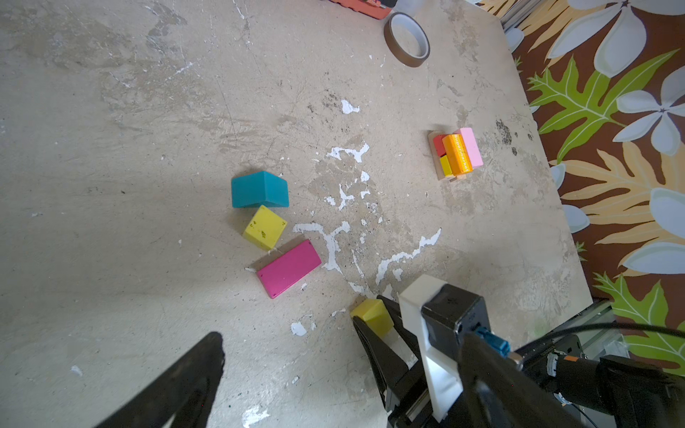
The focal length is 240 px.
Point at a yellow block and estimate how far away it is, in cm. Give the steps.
Location: (262, 232)
Edge pixels: (251, 220), (279, 237)
Size in pixels = sqrt((279 - 251)^2 + (237 - 220)^2) = 33 px
True size ≈ 3.0 cm
Distance from the camera = focal length * true size / size in pixels = 240 * 3.0 / 33 = 21.8 cm
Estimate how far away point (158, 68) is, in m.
0.243
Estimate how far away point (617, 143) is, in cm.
53.0
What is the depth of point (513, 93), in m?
0.583
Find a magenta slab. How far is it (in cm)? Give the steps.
Location: (300, 260)
Edge pixels: (281, 256), (298, 280)
Size in pixels = sqrt((298 - 281)^2 + (280 - 256)^2) = 29 px
True size ≈ 2.9 cm
Distance from the camera = focal length * true size / size in pixels = 240 * 2.9 / 29 = 24.0 cm
